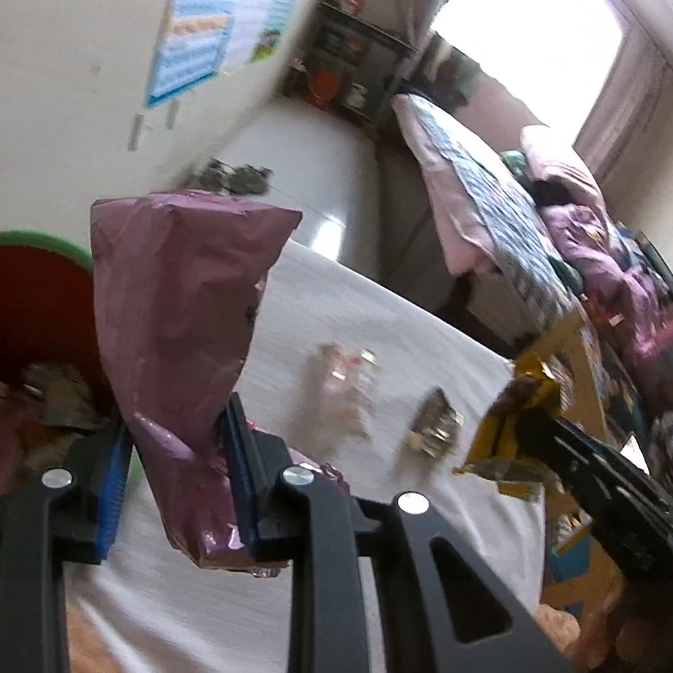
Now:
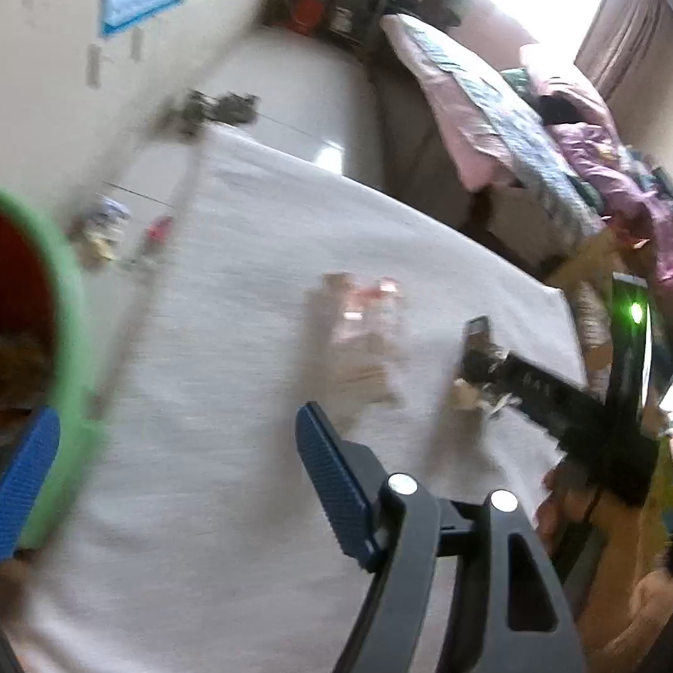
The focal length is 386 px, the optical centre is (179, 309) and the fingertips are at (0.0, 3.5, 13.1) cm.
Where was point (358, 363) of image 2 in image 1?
[340, 409]
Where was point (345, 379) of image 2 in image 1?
[330, 420]
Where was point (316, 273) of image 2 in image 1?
[314, 342]
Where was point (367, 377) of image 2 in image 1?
[346, 420]
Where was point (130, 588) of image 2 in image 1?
[169, 558]
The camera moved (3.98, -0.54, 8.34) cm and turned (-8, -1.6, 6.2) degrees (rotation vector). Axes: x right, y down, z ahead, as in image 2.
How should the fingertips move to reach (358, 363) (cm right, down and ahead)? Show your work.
Same point in image 1: (340, 409)
Lens distortion: too large to triangulate
Estimated depth ~ 19.5 cm
Right of the camera ~ 9.8 cm
Down from the camera ~ 3.0 cm
From the fingertips = (right, down, depth) - fingertips = (9.8, 3.0, 19.5) - (0.0, 3.5, 13.1) = (9.8, -0.5, 6.4) cm
Between the fingers? no
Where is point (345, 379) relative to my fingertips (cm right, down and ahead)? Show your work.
Same point in image 1: (330, 420)
Lens distortion: too large to triangulate
Estimated depth ~ 19.6 cm
Right of the camera ~ 9.1 cm
Down from the camera ~ 3.8 cm
From the fingertips = (right, down, depth) - fingertips = (9.1, 3.8, 19.6) - (0.0, 3.5, 13.1) = (9.1, 0.3, 6.5) cm
Between the fingers? no
